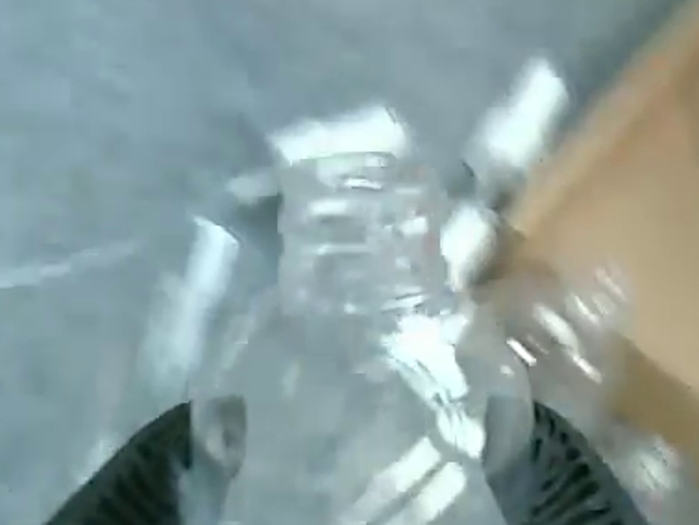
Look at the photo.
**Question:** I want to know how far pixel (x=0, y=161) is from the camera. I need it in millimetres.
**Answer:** About 265 mm.

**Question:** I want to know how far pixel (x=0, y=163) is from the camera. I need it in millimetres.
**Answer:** About 265 mm.

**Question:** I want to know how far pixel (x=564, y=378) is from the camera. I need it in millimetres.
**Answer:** About 221 mm.

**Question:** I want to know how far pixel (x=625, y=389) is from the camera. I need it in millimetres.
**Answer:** About 231 mm.

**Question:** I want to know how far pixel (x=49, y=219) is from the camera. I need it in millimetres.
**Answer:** About 258 mm.

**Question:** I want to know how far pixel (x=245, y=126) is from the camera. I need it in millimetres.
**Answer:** About 280 mm.

